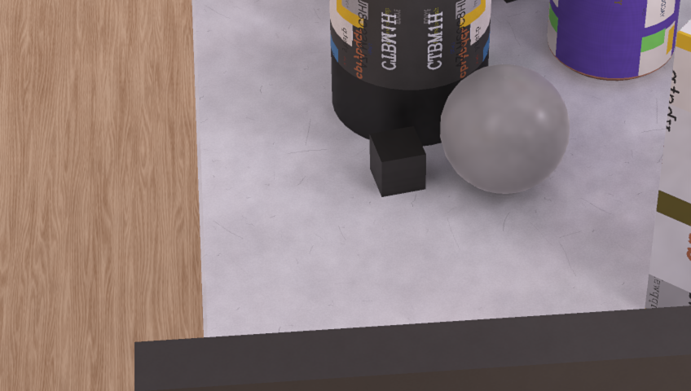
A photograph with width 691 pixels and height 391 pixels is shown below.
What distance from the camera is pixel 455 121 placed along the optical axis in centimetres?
104.0

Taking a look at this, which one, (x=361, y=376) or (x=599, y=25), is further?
(x=599, y=25)

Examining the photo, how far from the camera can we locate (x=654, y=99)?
3.716 feet

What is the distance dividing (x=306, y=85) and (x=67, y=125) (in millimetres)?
1450

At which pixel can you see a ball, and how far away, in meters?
[504, 129], 1.027 meters

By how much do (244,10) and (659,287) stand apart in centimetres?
34.1

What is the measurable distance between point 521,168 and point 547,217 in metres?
0.04

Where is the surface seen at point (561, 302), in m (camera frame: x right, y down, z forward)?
(0.109, 0.054, 1.010)

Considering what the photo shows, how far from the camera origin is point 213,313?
1.01m

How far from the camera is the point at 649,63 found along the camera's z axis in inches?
44.82

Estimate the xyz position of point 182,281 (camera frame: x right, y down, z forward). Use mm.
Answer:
(-191, 100, 2337)

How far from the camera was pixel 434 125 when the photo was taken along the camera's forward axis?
3.597ft

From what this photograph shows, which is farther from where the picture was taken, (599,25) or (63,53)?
(63,53)

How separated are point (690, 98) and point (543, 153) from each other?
14.0 centimetres

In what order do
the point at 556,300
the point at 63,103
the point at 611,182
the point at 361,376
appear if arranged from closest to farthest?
the point at 361,376
the point at 556,300
the point at 611,182
the point at 63,103

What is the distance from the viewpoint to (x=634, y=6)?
110.8 cm

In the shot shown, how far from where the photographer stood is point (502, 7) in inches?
47.30

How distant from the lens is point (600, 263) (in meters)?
1.03
